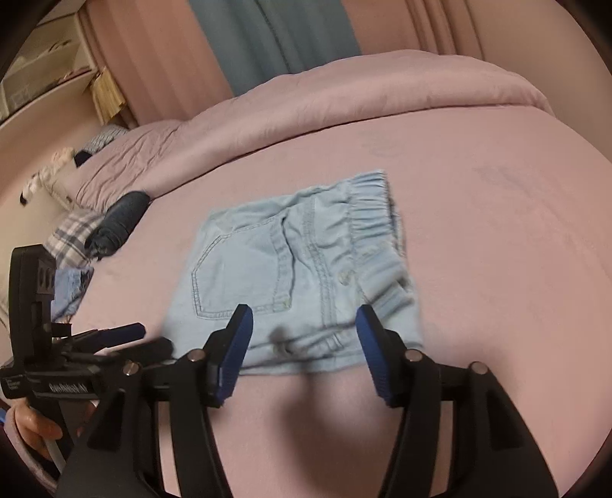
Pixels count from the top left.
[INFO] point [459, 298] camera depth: 14.0 cm
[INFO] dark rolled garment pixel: [119, 222]
